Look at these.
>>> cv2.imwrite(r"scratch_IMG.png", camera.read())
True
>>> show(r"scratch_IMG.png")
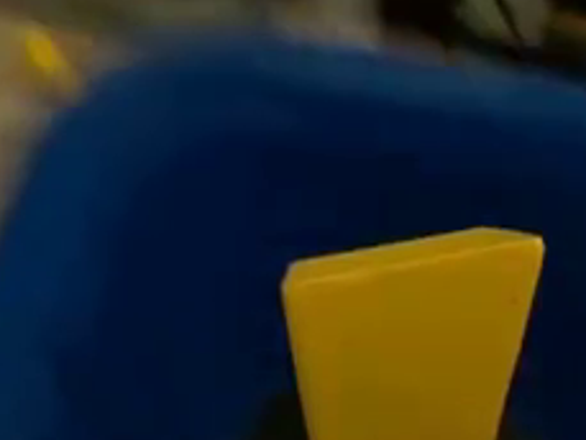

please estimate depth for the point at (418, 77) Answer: 8.5 inches from the camera.
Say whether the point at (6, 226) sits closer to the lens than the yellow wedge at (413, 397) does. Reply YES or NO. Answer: NO.
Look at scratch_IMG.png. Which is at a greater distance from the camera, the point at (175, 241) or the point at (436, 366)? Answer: The point at (175, 241), it's more distant.
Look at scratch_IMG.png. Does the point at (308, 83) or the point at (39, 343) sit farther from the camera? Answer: The more distant is the point at (308, 83).
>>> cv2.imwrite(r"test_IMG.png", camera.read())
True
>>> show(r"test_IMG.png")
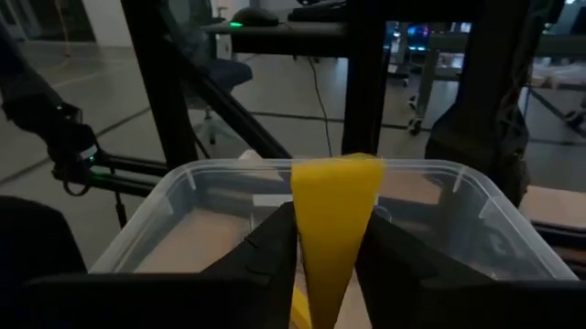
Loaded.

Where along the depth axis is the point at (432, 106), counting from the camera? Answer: Around 96.1 inches.
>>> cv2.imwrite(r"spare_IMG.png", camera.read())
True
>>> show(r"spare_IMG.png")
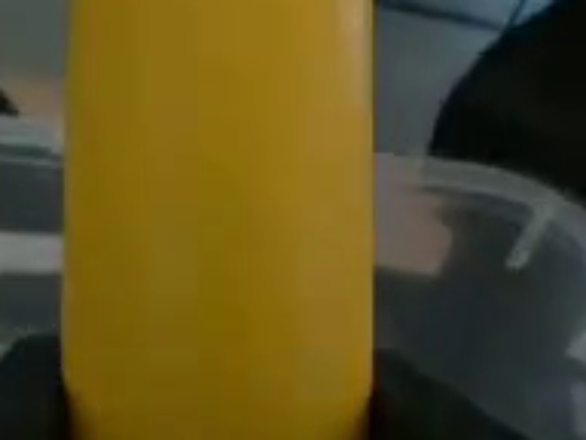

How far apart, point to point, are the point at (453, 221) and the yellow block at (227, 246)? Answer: Estimated: 8.5 inches.
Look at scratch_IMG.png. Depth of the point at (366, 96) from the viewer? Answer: Looks like 8.5 inches.
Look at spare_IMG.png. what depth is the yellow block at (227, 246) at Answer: I'd estimate 3.2 inches.
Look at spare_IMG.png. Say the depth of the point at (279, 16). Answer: It's about 3.3 inches away.
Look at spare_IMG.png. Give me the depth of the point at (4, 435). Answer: Close to 3.1 inches.
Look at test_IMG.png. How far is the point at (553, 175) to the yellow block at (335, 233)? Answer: Just about 85.6 inches.
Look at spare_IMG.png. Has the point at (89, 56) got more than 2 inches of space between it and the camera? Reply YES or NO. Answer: YES.
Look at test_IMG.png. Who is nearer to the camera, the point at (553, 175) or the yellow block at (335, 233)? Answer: Looks like the yellow block at (335, 233).
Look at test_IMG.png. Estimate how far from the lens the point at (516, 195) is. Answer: Roughly 11.3 inches from the viewpoint.
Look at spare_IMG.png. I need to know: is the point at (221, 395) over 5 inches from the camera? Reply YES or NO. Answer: NO.
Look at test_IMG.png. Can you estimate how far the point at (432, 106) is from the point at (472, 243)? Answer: 97.8 inches or so.
